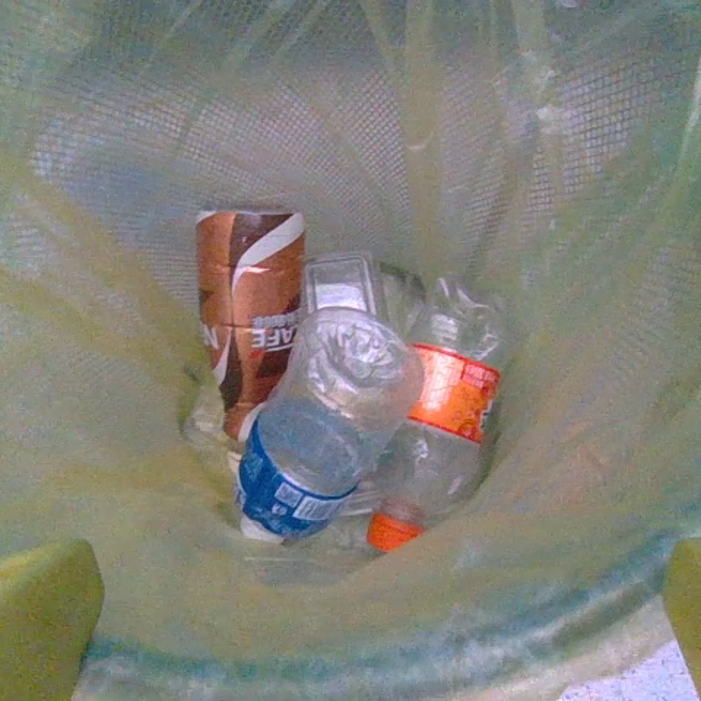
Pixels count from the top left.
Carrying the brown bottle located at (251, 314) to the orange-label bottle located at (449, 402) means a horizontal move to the right in the frame.
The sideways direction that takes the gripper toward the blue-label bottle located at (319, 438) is left.
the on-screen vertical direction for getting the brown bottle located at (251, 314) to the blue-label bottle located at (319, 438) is down
